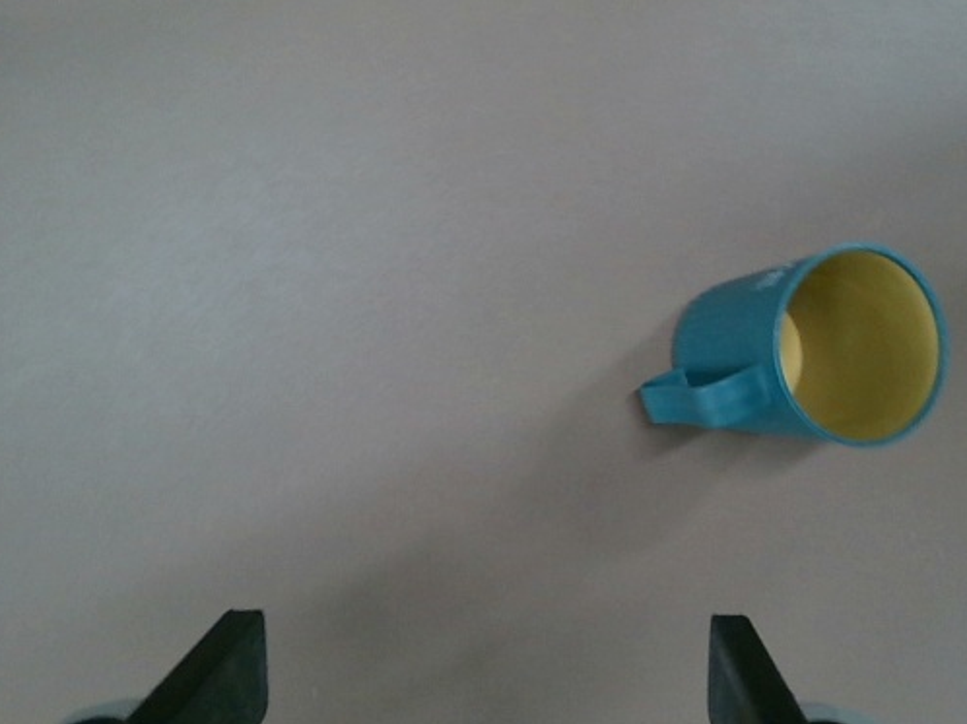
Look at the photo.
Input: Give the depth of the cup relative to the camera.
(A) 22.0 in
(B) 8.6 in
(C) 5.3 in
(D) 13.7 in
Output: D
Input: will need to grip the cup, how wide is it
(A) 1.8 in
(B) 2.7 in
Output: B
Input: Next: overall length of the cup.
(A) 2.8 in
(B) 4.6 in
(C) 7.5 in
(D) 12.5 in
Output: B
